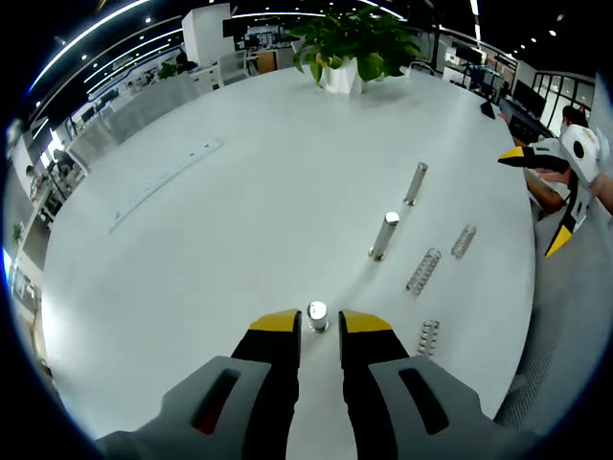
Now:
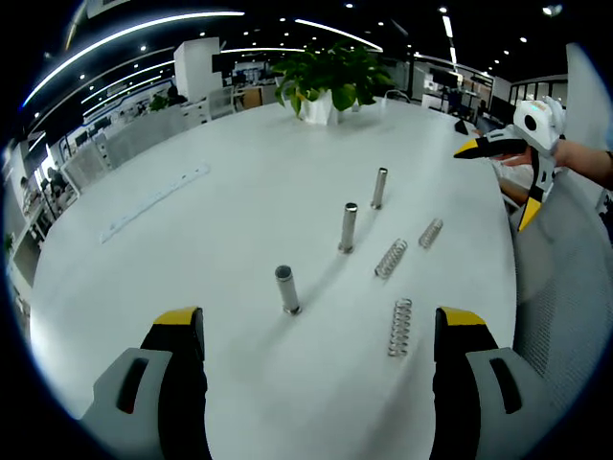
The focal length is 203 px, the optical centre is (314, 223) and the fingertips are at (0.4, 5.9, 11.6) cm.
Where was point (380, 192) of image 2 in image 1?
[416, 189]
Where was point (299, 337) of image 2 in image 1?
[327, 356]
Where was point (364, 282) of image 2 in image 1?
[395, 296]
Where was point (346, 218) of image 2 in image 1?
[384, 229]
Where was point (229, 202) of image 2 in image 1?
[244, 187]
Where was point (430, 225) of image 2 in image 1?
[463, 232]
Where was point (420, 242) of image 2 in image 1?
[453, 252]
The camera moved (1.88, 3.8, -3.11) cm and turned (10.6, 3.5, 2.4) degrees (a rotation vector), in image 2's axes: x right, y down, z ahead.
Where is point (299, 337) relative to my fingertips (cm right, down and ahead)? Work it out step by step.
Match in image 1: (327, 356)
Lens distortion: too large to triangulate
Depth ≈ 15.0 cm
Right of the camera ≈ -1.3 cm
Down from the camera ≈ 9.5 cm
From the fingertips = (right, down, depth) - fingertips = (-1.3, 9.5, 15.0) - (0.4, 5.9, 11.6) = (-1.7, 3.6, 3.4) cm
Would the fingertips close on that exact spot? no
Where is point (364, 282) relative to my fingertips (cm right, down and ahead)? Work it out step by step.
Match in image 1: (395, 296)
Lens distortion: too large to triangulate
Depth ≈ 19.0 cm
Right of the camera ≈ 4.9 cm
Down from the camera ≈ 5.7 cm
From the fingertips = (right, down, depth) - fingertips = (4.9, 5.7, 19.0) - (0.4, 5.9, 11.6) = (4.5, -0.2, 7.4) cm
Would the fingertips close on that exact spot? no
